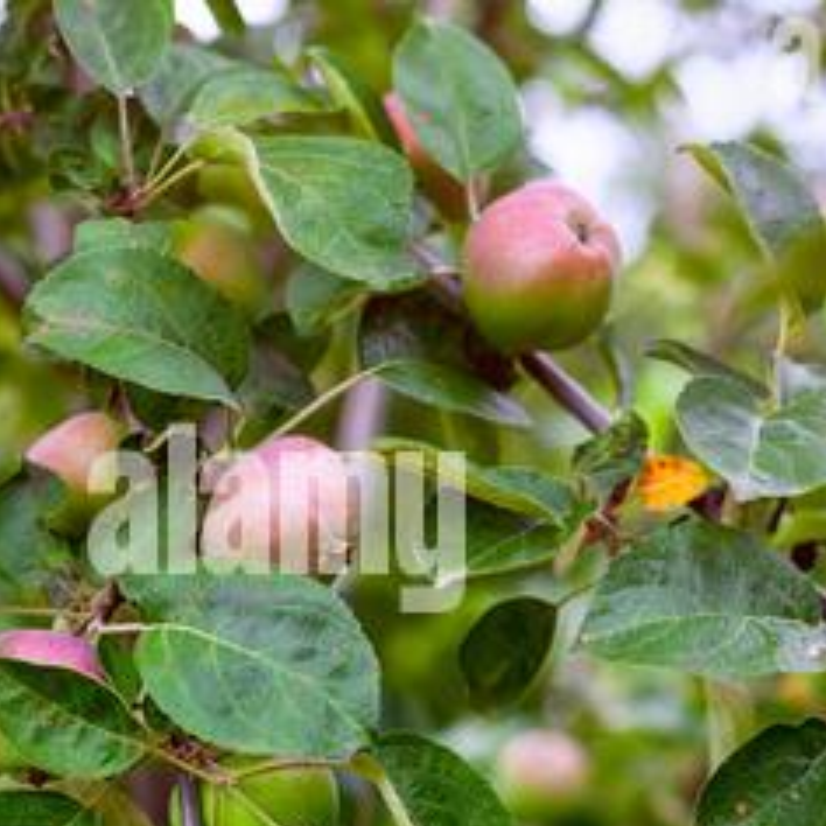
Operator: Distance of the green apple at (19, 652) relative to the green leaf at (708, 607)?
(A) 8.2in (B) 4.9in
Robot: (A)
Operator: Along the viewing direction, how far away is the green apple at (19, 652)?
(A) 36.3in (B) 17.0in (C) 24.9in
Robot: (A)
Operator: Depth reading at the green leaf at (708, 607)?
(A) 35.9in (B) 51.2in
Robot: (A)
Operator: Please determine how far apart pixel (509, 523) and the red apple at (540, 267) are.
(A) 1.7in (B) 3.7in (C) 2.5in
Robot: (B)
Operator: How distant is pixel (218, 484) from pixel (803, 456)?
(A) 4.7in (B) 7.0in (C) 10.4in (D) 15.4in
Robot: (B)
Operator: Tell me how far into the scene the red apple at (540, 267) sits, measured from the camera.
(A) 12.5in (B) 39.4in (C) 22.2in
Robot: (B)
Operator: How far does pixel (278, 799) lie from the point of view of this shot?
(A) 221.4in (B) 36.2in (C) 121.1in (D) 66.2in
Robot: (B)
